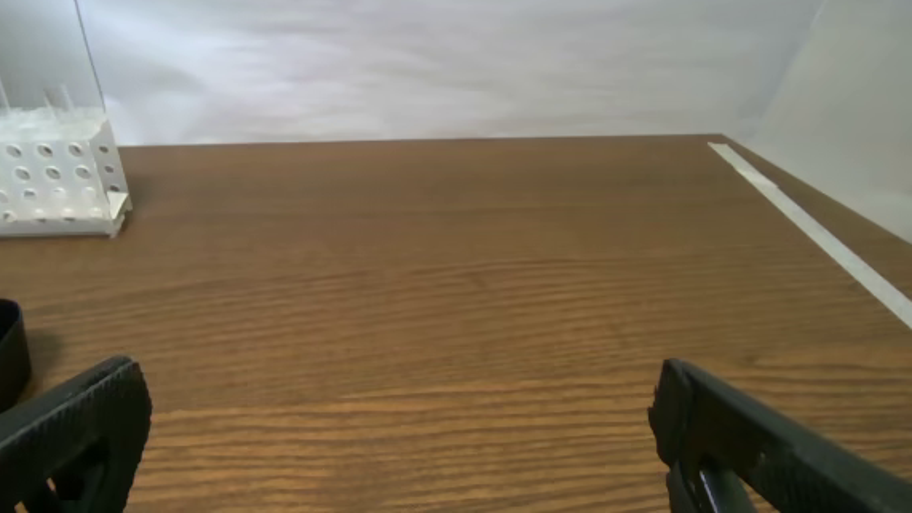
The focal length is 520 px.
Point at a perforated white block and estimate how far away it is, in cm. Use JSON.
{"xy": [2, 174], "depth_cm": 40.0}
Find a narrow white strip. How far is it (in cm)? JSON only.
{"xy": [877, 286], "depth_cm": 42.4}
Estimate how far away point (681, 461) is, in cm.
8.5
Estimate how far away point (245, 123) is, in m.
0.595
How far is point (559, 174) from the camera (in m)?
0.574
